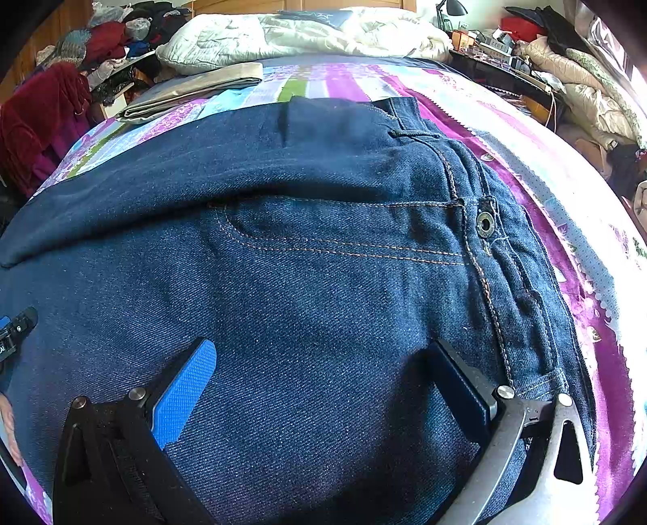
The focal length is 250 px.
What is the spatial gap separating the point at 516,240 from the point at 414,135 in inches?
4.70

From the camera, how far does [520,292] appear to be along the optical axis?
102 mm

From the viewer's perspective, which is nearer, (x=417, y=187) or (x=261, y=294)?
(x=261, y=294)

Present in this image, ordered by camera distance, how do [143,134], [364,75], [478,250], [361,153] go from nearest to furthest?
[478,250], [361,153], [143,134], [364,75]

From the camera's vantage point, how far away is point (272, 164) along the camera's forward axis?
0.463 feet

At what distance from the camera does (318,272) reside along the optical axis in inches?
4.49

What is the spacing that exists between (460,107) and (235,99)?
0.358 m

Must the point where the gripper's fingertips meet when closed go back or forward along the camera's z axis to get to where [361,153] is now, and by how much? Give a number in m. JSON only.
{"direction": "forward", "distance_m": 0.039}

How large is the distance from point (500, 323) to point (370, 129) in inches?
7.05

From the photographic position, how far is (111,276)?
110 mm

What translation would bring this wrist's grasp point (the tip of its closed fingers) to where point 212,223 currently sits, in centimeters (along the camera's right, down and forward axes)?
(-6.4, -6.1, 0.1)

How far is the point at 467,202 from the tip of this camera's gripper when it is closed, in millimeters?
117

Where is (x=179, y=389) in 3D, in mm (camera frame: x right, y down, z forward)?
(-50, 43, 68)

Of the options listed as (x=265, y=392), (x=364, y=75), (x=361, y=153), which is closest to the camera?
(x=265, y=392)

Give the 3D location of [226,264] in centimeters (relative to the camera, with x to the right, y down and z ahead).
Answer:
(-4.7, -0.1, 11.5)

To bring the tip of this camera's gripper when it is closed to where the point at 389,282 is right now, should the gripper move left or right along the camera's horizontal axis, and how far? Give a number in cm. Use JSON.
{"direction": "right", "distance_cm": 3.0}

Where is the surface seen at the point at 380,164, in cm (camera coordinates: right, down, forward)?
(3.8, -6.6, 14.7)

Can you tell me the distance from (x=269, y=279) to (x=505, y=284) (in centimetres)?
12.1

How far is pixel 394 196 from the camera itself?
0.451 feet

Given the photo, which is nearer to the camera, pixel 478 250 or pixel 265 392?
pixel 265 392

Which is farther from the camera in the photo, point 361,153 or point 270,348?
point 361,153

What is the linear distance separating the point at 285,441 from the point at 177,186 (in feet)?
0.494

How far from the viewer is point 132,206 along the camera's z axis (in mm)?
128

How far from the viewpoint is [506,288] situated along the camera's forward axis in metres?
0.104

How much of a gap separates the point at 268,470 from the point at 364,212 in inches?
5.20

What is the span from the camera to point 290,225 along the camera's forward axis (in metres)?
0.127

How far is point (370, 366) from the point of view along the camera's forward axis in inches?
3.66
